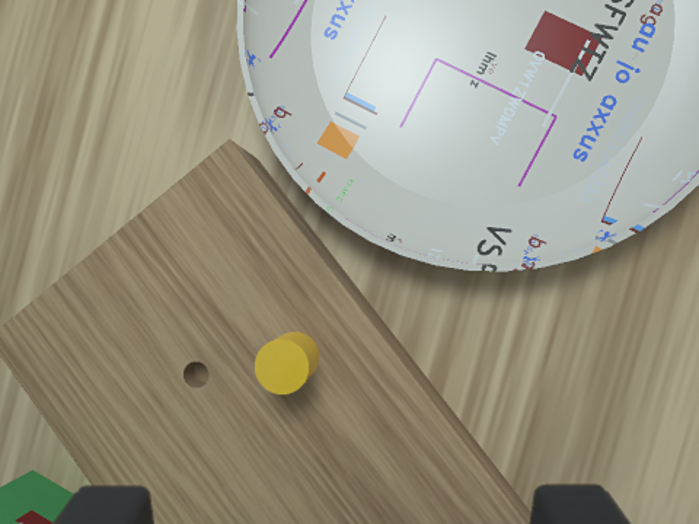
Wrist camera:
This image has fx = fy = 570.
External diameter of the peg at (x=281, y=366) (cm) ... 1.4
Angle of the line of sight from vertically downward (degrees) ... 6
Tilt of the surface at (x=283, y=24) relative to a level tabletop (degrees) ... 27
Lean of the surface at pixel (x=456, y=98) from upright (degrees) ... 90
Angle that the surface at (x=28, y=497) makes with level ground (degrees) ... 90
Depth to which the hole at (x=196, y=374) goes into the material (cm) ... 0.8
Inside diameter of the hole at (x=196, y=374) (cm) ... 0.8
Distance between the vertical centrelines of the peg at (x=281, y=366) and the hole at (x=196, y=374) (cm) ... 3.0
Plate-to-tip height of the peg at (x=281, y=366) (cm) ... 1.7
